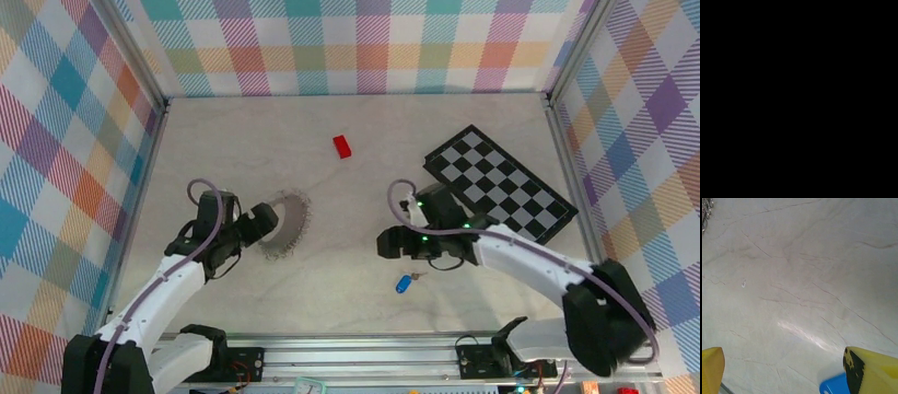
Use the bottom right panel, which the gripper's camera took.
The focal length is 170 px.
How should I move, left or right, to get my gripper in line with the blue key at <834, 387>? right
